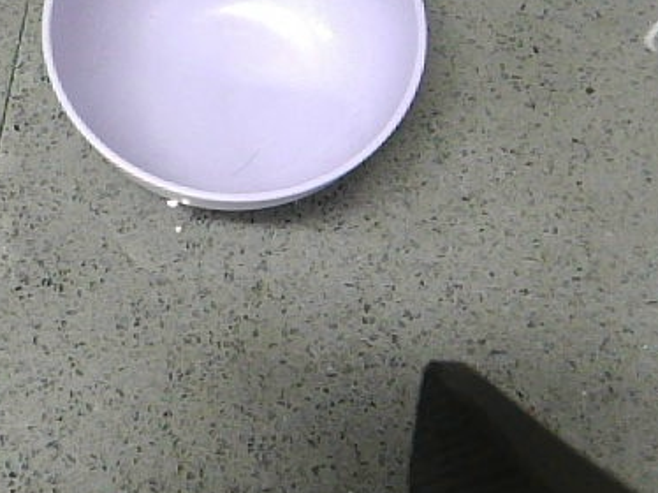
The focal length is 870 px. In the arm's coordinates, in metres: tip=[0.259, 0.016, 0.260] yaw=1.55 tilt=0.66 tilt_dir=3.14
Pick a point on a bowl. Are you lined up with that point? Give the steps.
Bowl: pixel (234, 16)
Going straight down, the gripper lands at: (200, 451)
Error right in the image ≈ 0.012 m
Error up in the image ≈ 0.170 m
Image right, in the arm's axes = (cos(yaw), sin(yaw)) = (cos(1.55), sin(1.55)) = (0.021, 1.000)
Image up, in the arm's axes = (-sin(yaw), cos(yaw)) = (-1.000, 0.021)
Move = error right × image right + error up × image up = 0.012 × (0.021, 1.000) + 0.170 × (-1.000, 0.021) = (-0.170, 0.016) m
New position = tip + move = (0.259, 0.016) + (-0.170, 0.016) = (0.089, 0.032) m
Distance to move = √((-0.170)² + 0.016²) = 0.171 m
Lined up (within 0.02 m)? 0.171 ≥ 0.02, so no
